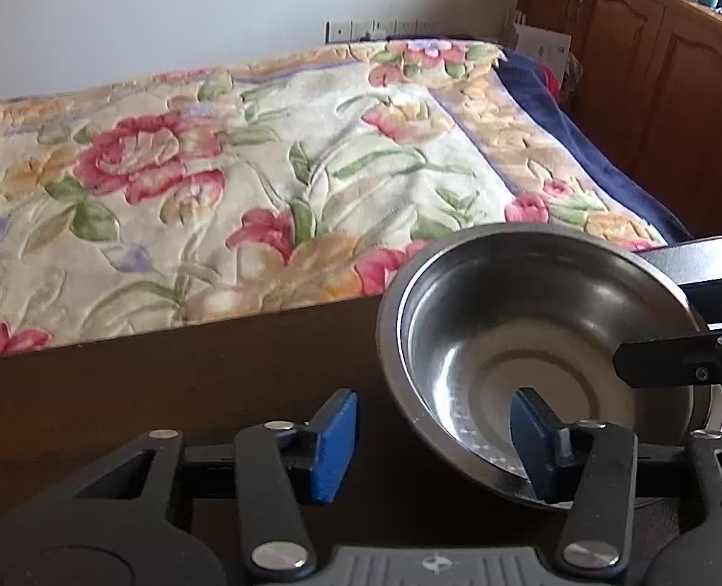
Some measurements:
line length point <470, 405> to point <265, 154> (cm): 71
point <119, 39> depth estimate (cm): 156
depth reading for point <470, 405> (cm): 18
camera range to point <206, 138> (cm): 85
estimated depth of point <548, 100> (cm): 100
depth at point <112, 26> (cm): 152
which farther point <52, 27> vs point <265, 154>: point <52, 27>
